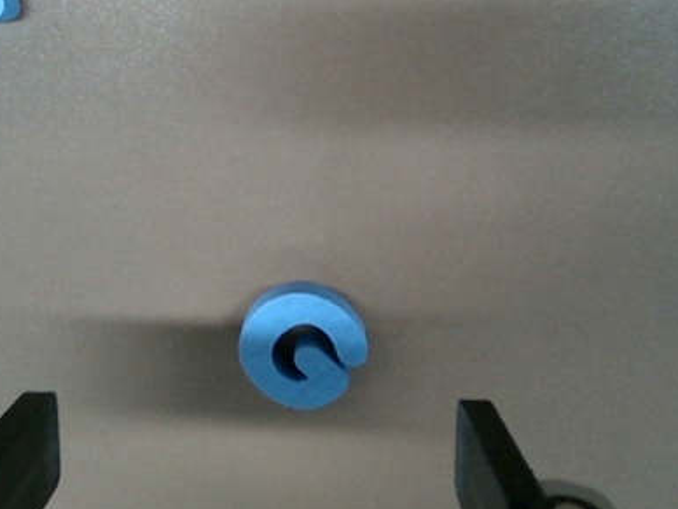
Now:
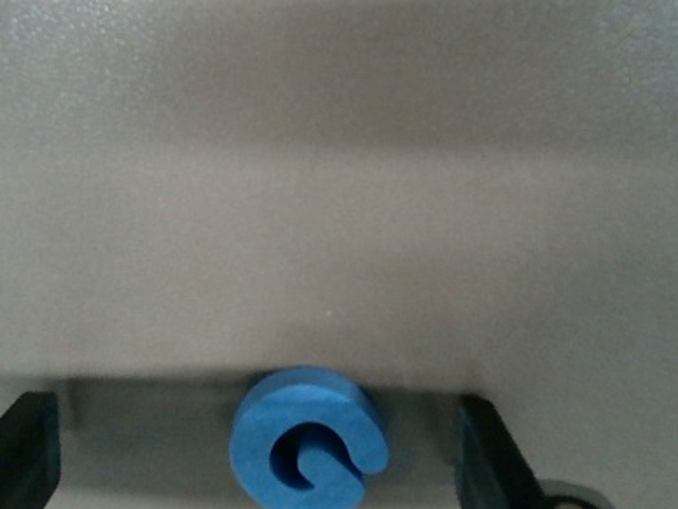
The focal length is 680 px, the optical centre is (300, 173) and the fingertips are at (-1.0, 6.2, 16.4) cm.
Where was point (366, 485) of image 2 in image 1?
[349, 375]
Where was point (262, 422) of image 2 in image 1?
[264, 325]
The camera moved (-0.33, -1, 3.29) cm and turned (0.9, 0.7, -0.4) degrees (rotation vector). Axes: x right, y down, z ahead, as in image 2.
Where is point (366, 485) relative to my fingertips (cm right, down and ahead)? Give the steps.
In image 1: (349, 375)
Lens distortion: small
Without the rotation = (349, 375) rotated by (-0.9, -0.7, 0.4) degrees = (339, 387)
Parallax in y = 387 − 485 = -98 px
Pixels from centre = 387 − 173 = 214 px
Depth = (focal length × move down − pixels from centre × move ahead) / parallax = (680 × (-1) − 214 × 3.29) / (-98) = (-680 − 704.06) / (-98) = -1384.06 / (-98) = 14.1 cm
Right of the camera = (x − centre x) × depth / focal length = (366 − 300) × 14.1 / 680 = 1.4 cm
Down from the camera = (y − centre y) × depth / focal length = (485 − 173) × 14.1 / 680 = 6.5 cm
From the fingertips = (right, down, depth) − fingertips = (1.4, 6.5, 14.1) − (-1.0, 6.2, 16.4) = (2.4, 0.3, -2.3) cm
Between the fingers? maybe
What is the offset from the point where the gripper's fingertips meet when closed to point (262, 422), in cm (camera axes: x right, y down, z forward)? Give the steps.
In image 1: (264, 325)
Lens distortion: small
Without the rotation = (264, 325) rotated by (-0.9, -0.7, 0.4) degrees = (254, 336)
Parallax in y = 336 − 422 = -86 px
Pixels from centre = 336 − 173 = 163 px
Depth = (focal length × move down − pixels from centre × move ahead) / parallax = (680 × (-1) − 163 × 3.29) / (-86) = (-680 − 536.27) / (-86) = -1216.27 / (-86) = 14.1 cm
Right of the camera = (x − centre x) × depth / focal length = (262 − 300) × 14.1 / 680 = -0.8 cm
Down from the camera = (y − centre y) × depth / focal length = (422 − 173) × 14.1 / 680 = 5.2 cm
From the fingertips = (right, down, depth) − fingertips = (-0.8, 5.2, 14.1) − (-1.0, 6.2, 16.4) = (0.2, -1.0, -2.3) cm
Between the fingers? maybe
